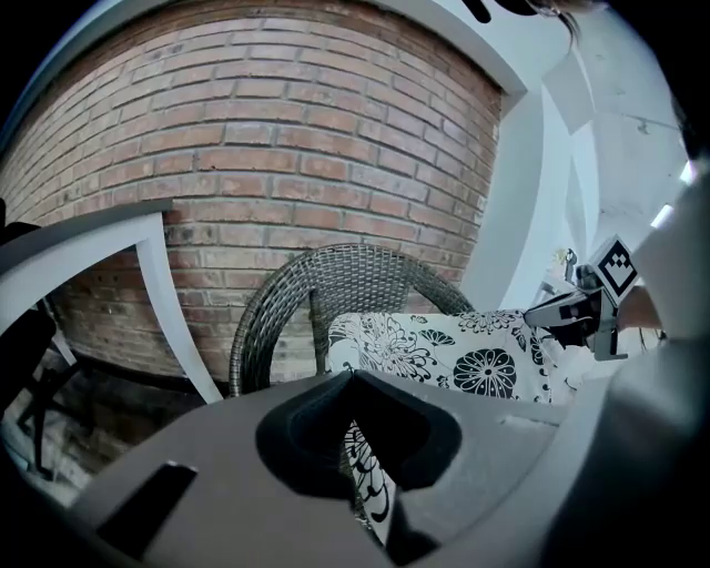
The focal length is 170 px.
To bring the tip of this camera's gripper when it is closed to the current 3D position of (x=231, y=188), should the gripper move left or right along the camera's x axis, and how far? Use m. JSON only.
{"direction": "left", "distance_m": 0.276}

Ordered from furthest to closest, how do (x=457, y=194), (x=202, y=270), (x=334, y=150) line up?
(x=457, y=194), (x=202, y=270), (x=334, y=150)

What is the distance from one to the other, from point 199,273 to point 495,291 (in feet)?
3.092

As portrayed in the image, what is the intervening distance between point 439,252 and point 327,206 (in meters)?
0.412

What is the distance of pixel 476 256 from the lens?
58.2 cm

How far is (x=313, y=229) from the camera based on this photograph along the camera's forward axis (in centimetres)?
40.3

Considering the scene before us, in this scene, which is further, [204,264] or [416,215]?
[416,215]

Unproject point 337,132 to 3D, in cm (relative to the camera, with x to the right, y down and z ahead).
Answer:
(-4.0, -34.2, 30.0)

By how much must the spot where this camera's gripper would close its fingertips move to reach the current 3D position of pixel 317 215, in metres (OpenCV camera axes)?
(-0.101, -0.223, 0.282)

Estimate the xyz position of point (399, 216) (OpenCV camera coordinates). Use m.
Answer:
(0.128, -0.194, 0.455)

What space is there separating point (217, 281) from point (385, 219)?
491 mm

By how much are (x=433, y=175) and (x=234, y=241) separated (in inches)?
22.43

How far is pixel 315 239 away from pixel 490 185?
26.94 inches

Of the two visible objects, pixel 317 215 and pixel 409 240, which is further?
pixel 409 240

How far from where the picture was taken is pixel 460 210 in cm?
49.7

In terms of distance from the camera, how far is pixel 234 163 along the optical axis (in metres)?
0.255

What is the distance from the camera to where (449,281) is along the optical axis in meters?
0.635

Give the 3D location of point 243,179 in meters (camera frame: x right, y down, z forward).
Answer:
(-0.238, -0.223, 0.282)

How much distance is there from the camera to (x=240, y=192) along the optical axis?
29.9 cm

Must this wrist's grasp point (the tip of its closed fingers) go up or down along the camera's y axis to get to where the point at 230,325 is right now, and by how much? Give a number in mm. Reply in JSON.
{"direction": "down", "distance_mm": 75}

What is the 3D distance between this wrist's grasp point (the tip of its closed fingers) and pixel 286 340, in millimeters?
447

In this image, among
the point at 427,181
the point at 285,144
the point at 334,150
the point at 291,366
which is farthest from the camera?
the point at 291,366

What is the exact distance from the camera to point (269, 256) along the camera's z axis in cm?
39.7

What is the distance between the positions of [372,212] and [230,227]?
36.1 cm

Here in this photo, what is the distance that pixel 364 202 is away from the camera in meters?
0.410

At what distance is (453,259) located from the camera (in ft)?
1.930

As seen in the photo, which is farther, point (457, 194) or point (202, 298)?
point (457, 194)
